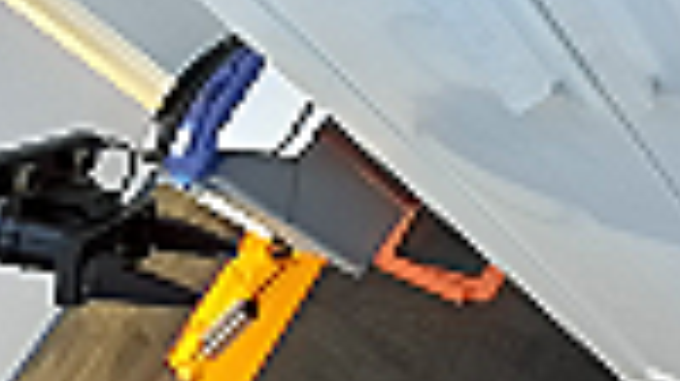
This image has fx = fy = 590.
depth to the wardrobe door at column 669, row 91: 316 millimetres
depth to the spot at column 431, row 3: 328 millimetres
depth to the spot at column 363, row 221: 1832 millimetres
depth to the spot at column 323, row 343: 1842 millimetres
depth to the spot at column 595, row 248: 591 millimetres
depth to the spot at column 622, row 78: 321 millimetres
